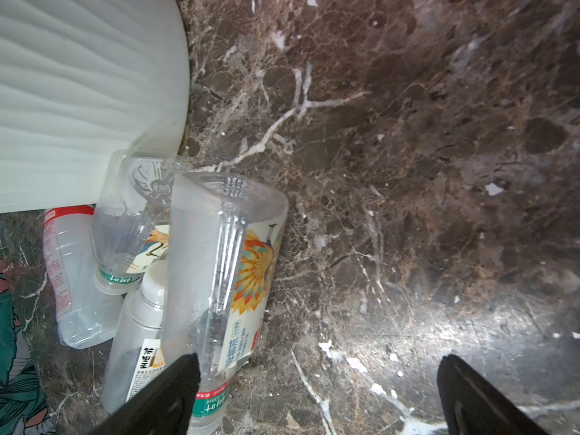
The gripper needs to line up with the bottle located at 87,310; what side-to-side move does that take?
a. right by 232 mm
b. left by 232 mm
b. left by 232 mm
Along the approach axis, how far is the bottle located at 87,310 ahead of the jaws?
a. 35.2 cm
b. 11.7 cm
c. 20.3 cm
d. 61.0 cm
b. 11.7 cm
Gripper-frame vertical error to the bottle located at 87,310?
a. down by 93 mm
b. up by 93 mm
a. down by 93 mm
